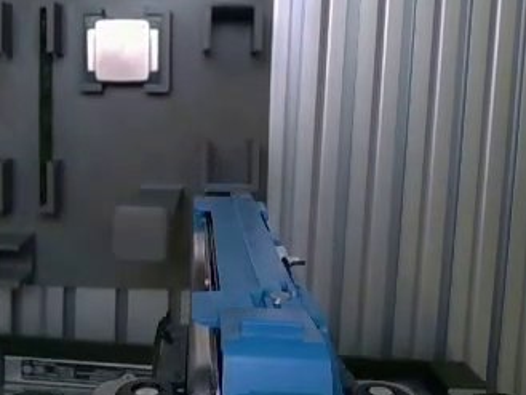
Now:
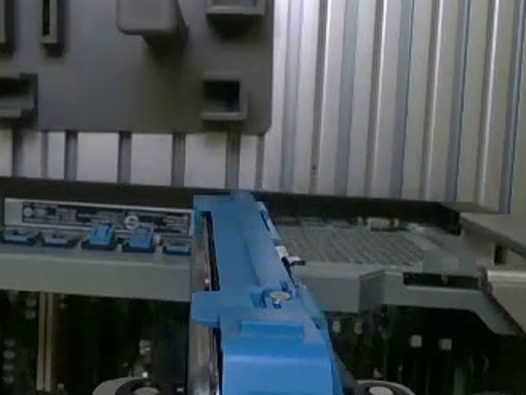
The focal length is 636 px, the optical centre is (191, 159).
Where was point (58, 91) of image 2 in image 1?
[56, 253]
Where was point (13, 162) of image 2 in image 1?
[12, 316]
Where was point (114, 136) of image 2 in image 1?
[111, 292]
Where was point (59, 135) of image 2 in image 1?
[58, 289]
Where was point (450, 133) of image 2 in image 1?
[439, 291]
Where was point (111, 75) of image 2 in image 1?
[107, 236]
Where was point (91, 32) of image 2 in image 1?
[88, 194]
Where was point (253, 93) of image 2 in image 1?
hidden
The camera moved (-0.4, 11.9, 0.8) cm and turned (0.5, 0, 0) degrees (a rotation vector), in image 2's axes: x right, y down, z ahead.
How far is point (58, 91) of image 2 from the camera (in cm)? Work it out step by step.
Same point in image 1: (56, 253)
Lens distortion: small
With the camera's turn undone = (56, 253) rotated by (-0.5, 0, 0) degrees = (56, 259)
Shift in y = 259 - 91 = 168 px
Pixels from centre = 259 - 159 = 100 px
Depth = (focal length * move down - pixels from centre * move ahead) / shift = (636 * 11.9 - 100 * 0.8) / 168 = (7568.4 - 80) / 168 = 7488.4 / 168 = 44.6 cm
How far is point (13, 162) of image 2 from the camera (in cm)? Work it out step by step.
Same point in image 1: (12, 316)
Lens distortion: small
With the camera's turn undone = (12, 316) rotated by (-0.5, 0, 0) degrees = (12, 322)
Shift in y = 322 - 162 = 160 px
Pixels from centre = 322 - 159 = 163 px
Depth = (focal length * move down - pixels from centre * move ahead) / shift = (636 * 11.9 - 163 * 0.8) / 160 = (7568.4 - 130.4) / 160 = 7438 / 160 = 46.5 cm
